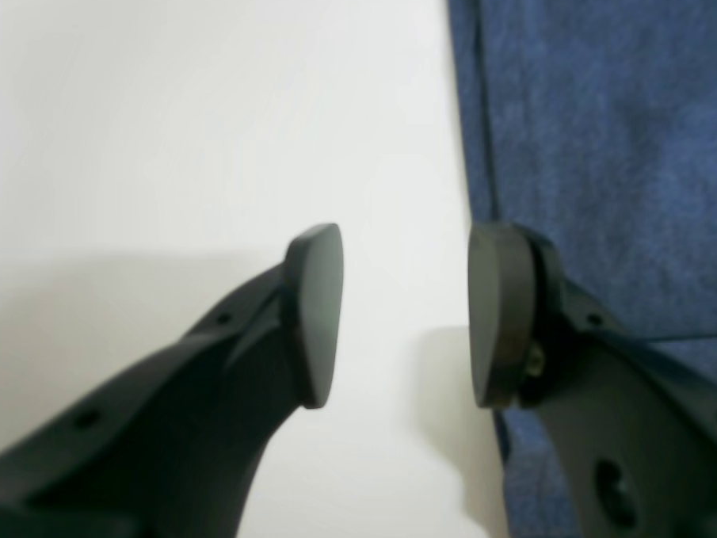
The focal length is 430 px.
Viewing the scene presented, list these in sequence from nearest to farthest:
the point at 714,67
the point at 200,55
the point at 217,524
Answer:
the point at 217,524 < the point at 714,67 < the point at 200,55

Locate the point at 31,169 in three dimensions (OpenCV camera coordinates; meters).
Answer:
(-0.148, -0.045, 0.218)

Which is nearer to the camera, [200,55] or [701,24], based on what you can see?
[701,24]

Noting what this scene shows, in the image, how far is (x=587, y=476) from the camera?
2.84 inches

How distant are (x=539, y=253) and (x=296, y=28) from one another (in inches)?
6.06

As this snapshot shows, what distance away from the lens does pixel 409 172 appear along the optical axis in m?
0.179

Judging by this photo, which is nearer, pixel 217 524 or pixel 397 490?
pixel 217 524

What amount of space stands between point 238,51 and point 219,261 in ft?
0.295

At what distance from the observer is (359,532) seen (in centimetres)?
19.3

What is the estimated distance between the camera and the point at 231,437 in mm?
78

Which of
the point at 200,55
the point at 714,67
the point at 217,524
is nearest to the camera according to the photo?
the point at 217,524

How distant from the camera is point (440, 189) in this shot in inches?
6.94

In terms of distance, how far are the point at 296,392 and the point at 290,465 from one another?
0.117m

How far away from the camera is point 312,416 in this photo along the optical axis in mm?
194

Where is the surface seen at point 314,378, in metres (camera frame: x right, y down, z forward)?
(-0.010, 0.025, 0.100)

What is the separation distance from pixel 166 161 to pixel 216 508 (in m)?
0.166

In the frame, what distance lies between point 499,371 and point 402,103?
0.129 m

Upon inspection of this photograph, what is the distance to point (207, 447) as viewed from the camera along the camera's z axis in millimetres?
71

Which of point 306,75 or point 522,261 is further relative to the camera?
point 306,75

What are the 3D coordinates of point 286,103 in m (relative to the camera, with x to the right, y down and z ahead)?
(-0.030, -0.070, 0.189)

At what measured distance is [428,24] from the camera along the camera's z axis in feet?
0.569

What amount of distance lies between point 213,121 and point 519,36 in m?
0.132

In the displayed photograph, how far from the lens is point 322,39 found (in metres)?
0.184
